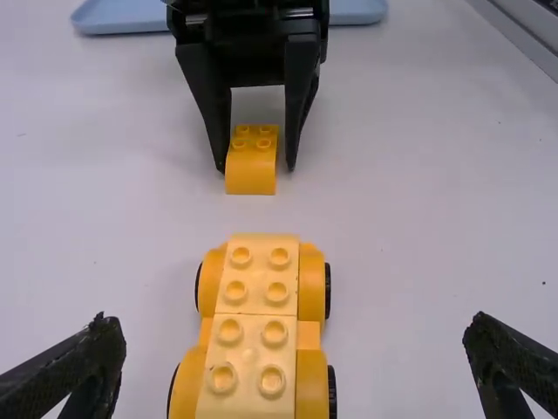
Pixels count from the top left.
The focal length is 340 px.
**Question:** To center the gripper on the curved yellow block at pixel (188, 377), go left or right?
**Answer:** Horizontally, the curved yellow block at pixel (188, 377) is offset from the gripper to the left.

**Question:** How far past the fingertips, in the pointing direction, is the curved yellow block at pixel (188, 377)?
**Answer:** The fingertips would come level with the curved yellow block at pixel (188, 377) after a forward move of 0.013 m.

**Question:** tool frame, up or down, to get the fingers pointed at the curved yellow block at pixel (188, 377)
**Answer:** In the tool frame, pointing straight at the curved yellow block at pixel (188, 377) requires the gripper to move down.

